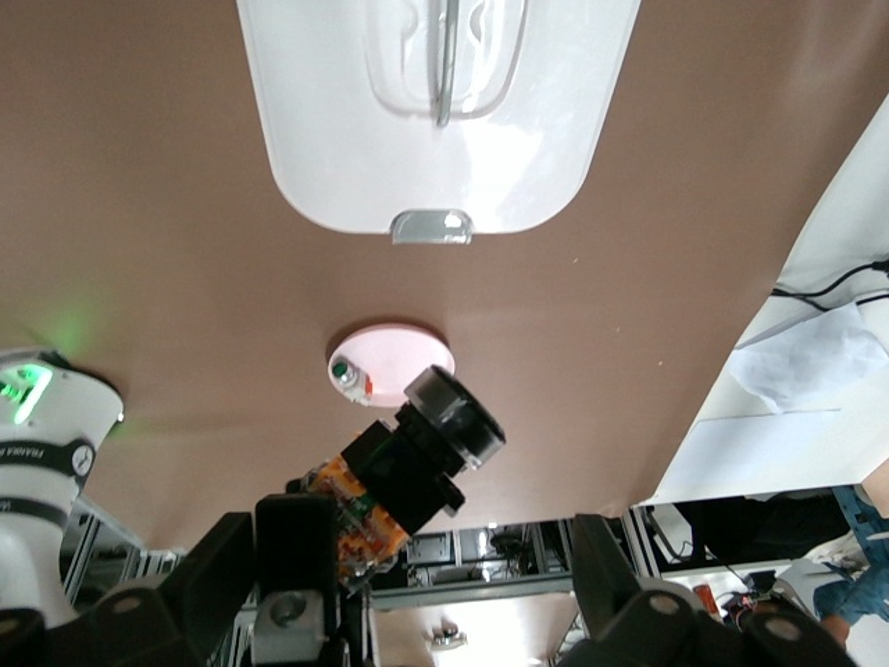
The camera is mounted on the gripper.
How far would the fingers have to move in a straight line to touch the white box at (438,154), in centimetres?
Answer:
about 29.1 centimetres
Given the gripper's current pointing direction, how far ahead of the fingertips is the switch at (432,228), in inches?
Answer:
about 10.8 inches
